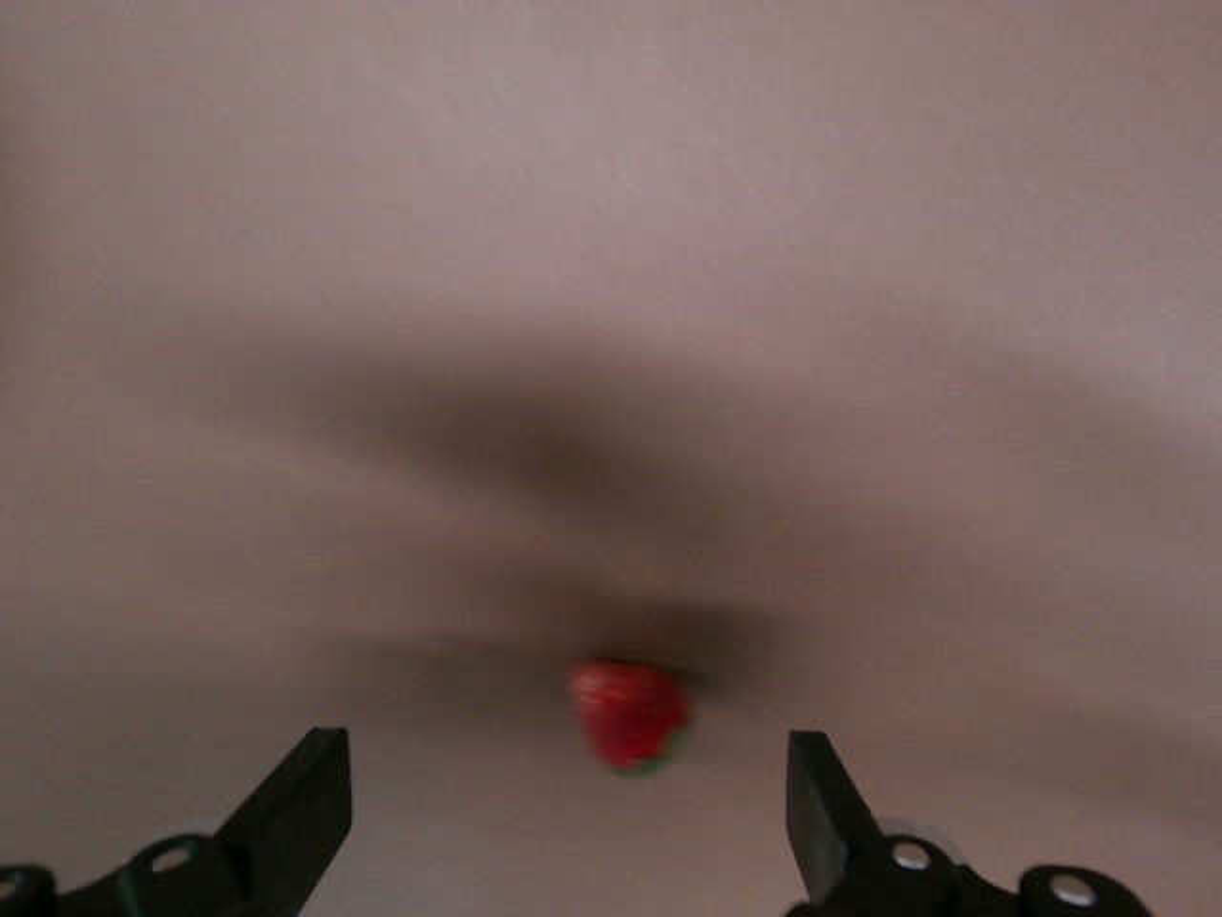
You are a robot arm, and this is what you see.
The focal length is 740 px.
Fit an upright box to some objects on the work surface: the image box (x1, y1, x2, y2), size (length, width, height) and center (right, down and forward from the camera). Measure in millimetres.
- red strawberry: [569, 659, 689, 774]; [32, 29, 22]; [7, 71, 215] mm

